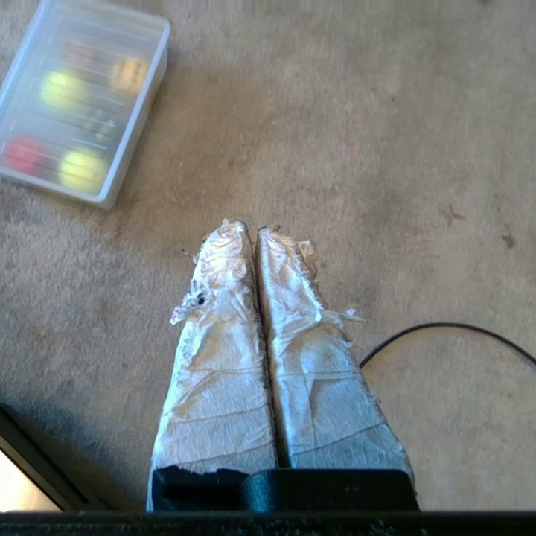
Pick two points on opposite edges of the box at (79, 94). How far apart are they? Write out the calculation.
Physical size ≈ 19.0 cm
Endpoints: (10, 68), (145, 120)
Apparent size = √((145 − 10)² + (120 − 68)²) = 145 px
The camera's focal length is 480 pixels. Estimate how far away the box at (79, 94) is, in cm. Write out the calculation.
Distance from the camera = focal length × physical size ÷ apparent size = 480 × 19.0 ÷ 145 = 62.9 cm
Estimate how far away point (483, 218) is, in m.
0.656
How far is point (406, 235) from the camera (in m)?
0.652
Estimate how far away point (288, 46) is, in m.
0.710
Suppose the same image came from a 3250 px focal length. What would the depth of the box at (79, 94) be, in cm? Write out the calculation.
Distance from the camera = focal length × physical size ÷ apparent size = 3250 × 19.0 ÷ 145 = 425.9 cm
